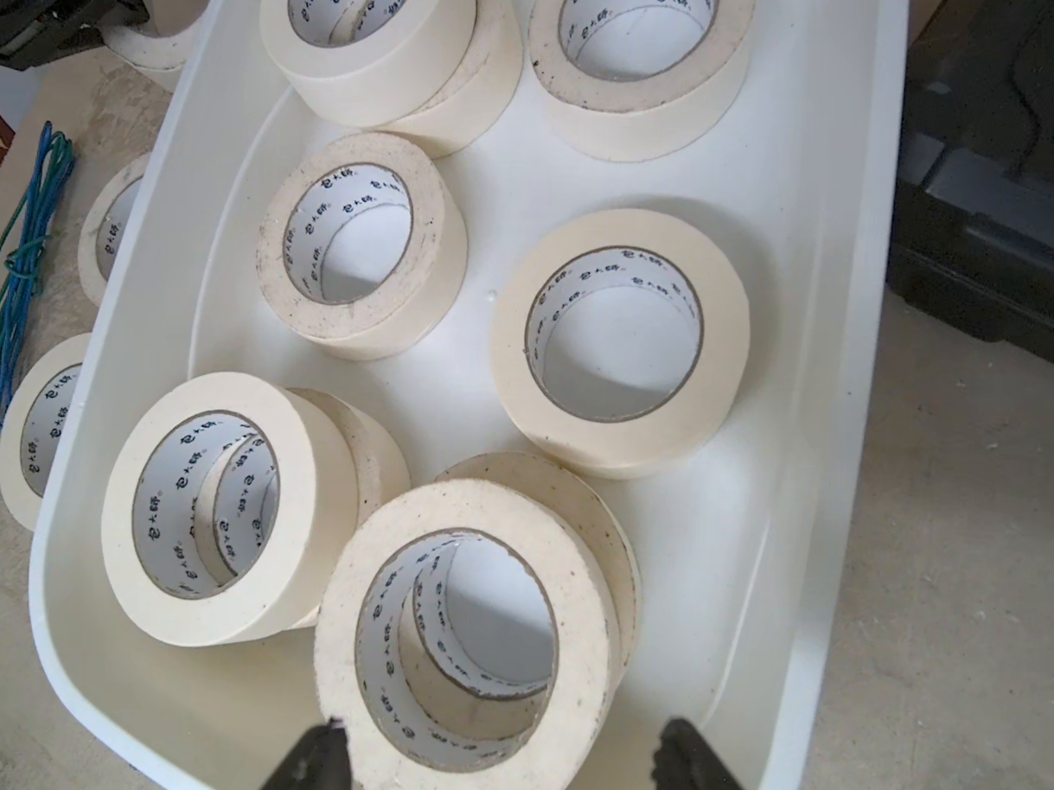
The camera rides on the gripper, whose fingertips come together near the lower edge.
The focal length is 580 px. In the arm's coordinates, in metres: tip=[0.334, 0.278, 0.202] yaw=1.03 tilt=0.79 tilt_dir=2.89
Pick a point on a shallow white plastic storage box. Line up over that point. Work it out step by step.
Shallow white plastic storage box: pixel (736, 524)
Going straight down, the gripper lands at: (590, 680)
Gap right in the picture ≈ 0.059 m
Gap up in the picture ≈ 0.057 m
Picture right, in the arm's axes = (cos(yaw), sin(yaw)) = (cos(1.03), sin(1.03)) = (0.515, 0.857)
Picture up, in the arm's axes = (-sin(yaw), cos(yaw)) = (-0.857, 0.515)
Move = gap right × picture right + gap up × picture up = 0.059 × (0.515, 0.857) + 0.057 × (-0.857, 0.515) = (-0.018, 0.080) m
Target = tip + move = (0.334, 0.278) + (-0.018, 0.080) = (0.316, 0.358) m
Distance to move = √((-0.018)² + 0.080²) = 0.082 m
Lined up to begin with (within 0.02 m)? 0.082 ≥ 0.02, so no
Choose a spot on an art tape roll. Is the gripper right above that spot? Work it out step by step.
Art tape roll: pixel (632, 106)
Going straight down, the gripper lands at: (590, 680)
Gap right in the picture ≈ 0.028 m
Gap up in the picture ≈ 0.244 m
Picture right, in the arm's axes = (cos(yaw), sin(yaw)) = (cos(1.03), sin(1.03)) = (0.515, 0.857)
Picture up, in the arm's axes = (-sin(yaw), cos(yaw)) = (-0.857, 0.515)
Move = gap right × picture right + gap up × picture up = 0.028 × (0.515, 0.857) + 0.244 × (-0.857, 0.515) = (-0.195, 0.150) m
Target = tip + move = (0.334, 0.278) + (-0.195, 0.150) = (0.139, 0.428) m
Distance to move = √((-0.195)² + 0.150²) = 0.246 m
Lined up (within 0.02 m)? 0.246 ≥ 0.02, so no
